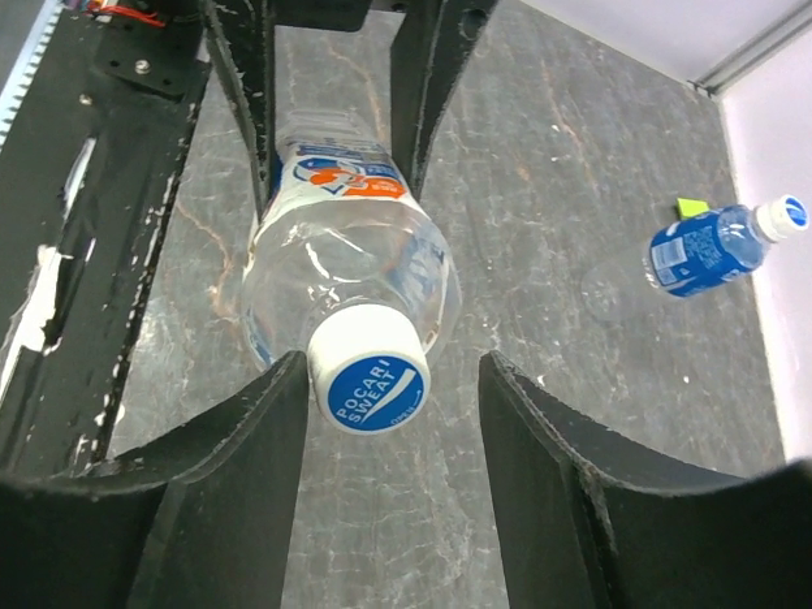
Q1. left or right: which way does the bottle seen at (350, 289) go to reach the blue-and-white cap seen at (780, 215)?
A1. right

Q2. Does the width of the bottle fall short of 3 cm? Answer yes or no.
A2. no

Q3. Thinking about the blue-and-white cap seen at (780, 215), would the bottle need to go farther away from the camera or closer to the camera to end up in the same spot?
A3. farther

